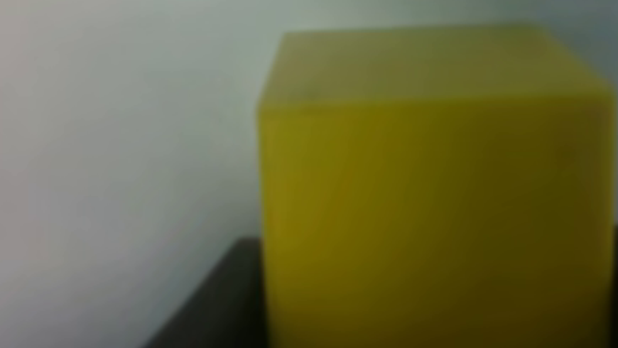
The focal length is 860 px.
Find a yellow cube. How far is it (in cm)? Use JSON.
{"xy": [438, 158], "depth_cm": 10.1}
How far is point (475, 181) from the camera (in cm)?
10.1
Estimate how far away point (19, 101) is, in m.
0.137
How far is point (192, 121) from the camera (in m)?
0.142
